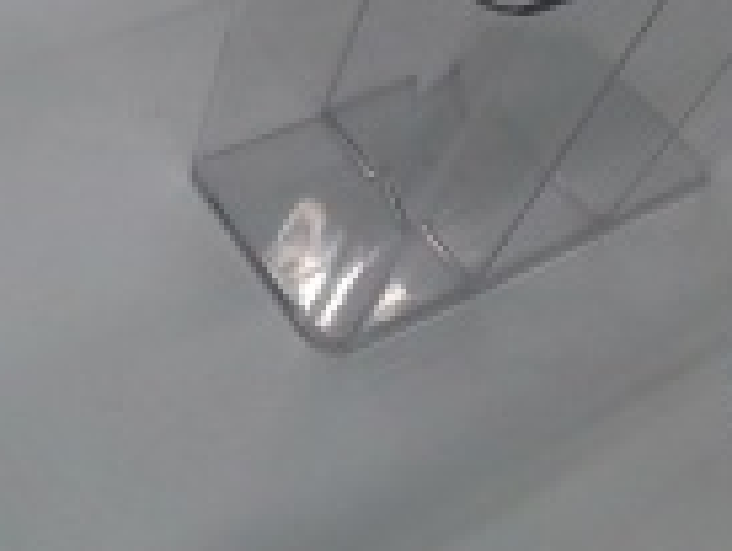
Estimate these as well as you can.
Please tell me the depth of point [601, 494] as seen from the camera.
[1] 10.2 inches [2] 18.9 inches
1
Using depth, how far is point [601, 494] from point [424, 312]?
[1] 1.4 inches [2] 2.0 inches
2
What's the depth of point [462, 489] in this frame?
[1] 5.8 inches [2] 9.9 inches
2
